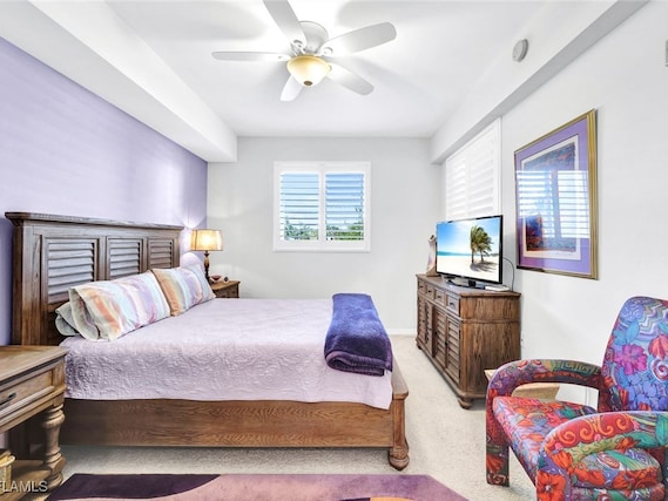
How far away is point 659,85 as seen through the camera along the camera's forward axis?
4.68 feet

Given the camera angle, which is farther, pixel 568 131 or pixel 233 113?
pixel 233 113

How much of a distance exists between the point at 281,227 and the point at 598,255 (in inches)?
139

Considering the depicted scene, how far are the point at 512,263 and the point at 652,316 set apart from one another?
1.35m

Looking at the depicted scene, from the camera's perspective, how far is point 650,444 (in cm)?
108

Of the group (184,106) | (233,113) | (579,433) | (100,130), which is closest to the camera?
(579,433)

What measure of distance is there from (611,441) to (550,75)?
7.06 ft

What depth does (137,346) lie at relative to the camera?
1898 millimetres

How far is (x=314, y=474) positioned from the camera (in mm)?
1813

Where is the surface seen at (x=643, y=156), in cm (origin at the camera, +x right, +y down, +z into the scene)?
(146, -44, 150)

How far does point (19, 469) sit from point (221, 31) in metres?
2.79

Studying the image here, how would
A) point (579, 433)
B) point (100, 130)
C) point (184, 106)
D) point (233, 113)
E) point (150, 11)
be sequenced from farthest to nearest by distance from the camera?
point (233, 113) → point (184, 106) → point (100, 130) → point (150, 11) → point (579, 433)

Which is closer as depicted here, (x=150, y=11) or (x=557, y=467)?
(x=557, y=467)

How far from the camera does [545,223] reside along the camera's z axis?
2.19 metres

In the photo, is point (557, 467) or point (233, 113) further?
point (233, 113)

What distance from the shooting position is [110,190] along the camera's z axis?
2.69 meters

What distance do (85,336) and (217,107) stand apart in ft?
8.50

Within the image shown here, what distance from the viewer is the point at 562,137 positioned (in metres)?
2.01

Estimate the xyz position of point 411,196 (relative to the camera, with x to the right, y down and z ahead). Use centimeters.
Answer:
(107, -74, 445)

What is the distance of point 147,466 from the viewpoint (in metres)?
1.90

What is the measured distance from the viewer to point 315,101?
10.9 ft

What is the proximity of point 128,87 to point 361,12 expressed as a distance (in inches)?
67.4

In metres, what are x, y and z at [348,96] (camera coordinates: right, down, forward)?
(0.14, -1.50, 3.19)
